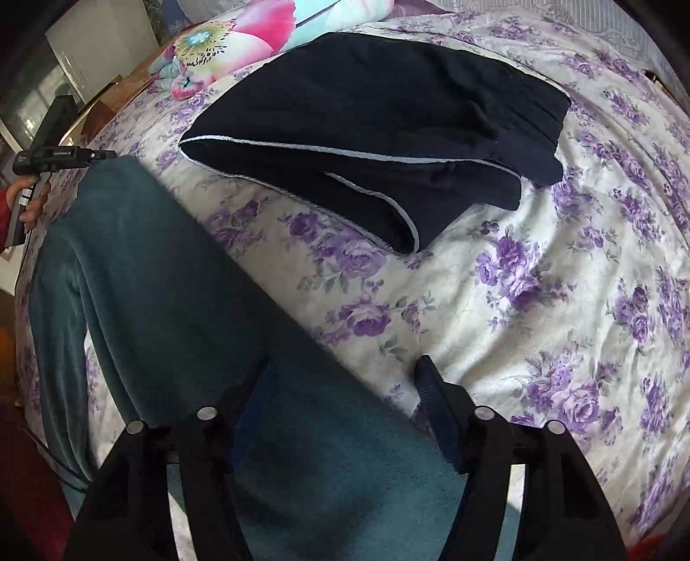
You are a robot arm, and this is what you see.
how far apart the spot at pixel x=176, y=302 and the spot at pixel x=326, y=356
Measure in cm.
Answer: Around 9.4 cm.
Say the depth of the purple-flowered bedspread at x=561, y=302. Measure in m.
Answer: Estimated at 0.106 m.
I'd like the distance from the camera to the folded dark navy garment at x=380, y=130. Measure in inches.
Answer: Close to 4.8 in.
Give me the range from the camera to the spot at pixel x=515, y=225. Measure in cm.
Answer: It's roughly 12.5 cm from the lens.
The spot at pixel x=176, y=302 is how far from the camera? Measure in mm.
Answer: The depth is 131 mm.
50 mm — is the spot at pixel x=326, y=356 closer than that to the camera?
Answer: No.
